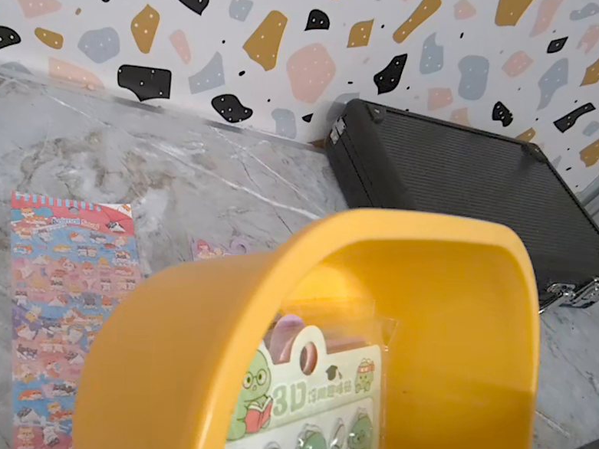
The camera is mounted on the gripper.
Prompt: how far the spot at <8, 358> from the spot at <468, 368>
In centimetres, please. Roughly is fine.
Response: 25 centimetres.

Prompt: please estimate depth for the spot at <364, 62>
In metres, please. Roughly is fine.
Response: 0.61 metres.

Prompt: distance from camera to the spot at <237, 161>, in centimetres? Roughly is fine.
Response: 53 centimetres.

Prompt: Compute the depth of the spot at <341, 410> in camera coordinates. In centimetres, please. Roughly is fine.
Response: 16 centimetres.

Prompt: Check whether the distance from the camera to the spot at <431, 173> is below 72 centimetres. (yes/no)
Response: Yes.

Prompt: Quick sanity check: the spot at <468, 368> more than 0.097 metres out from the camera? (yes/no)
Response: Yes.

